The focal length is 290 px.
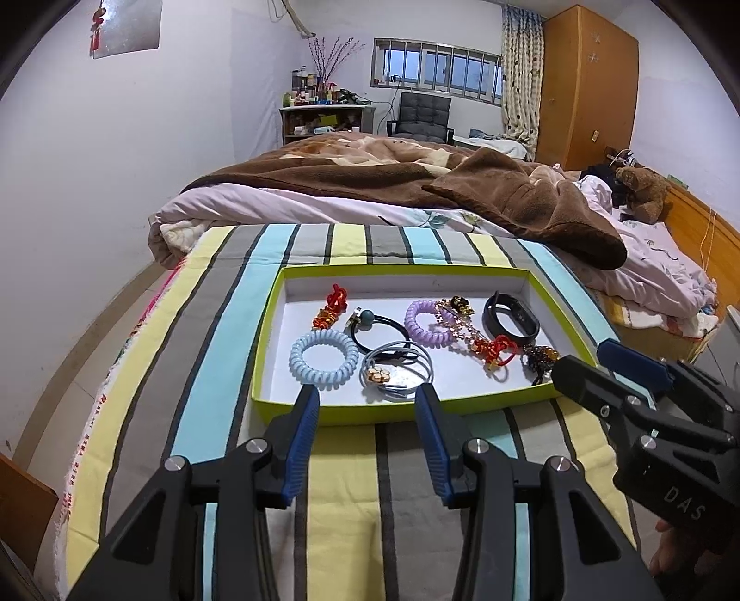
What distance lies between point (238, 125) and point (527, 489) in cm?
213.4

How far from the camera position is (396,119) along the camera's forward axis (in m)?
2.137

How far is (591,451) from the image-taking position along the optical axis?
16.3cm

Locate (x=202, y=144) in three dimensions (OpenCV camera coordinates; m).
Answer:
(-0.924, -0.987, 1.199)

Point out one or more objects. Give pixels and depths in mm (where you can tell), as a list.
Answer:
- shallow lime-edged white tray (277,411)
- black band (511,319)
- light blue coil tie (324,355)
- striped cloth (208,352): 227 mm
- gold clip (458,323): 260 mm
- black elastic (377,330): 255 mm

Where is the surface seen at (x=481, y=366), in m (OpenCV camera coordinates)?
(0.100, 0.041, 0.229)

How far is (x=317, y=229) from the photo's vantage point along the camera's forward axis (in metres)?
0.399

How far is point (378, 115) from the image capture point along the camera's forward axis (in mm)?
2140

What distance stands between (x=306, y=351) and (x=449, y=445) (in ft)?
0.567

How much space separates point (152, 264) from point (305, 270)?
1318 mm

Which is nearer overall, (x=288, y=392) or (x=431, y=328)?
(x=288, y=392)

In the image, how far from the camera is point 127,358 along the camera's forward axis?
20.6cm

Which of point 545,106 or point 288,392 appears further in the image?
point 545,106

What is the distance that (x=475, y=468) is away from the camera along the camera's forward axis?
7.0 cm

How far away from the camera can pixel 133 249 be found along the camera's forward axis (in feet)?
3.132

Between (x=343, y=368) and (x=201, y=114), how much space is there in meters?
1.721

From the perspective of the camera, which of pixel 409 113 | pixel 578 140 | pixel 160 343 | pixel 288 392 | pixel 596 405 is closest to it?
pixel 596 405

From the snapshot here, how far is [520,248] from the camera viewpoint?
1.327 ft
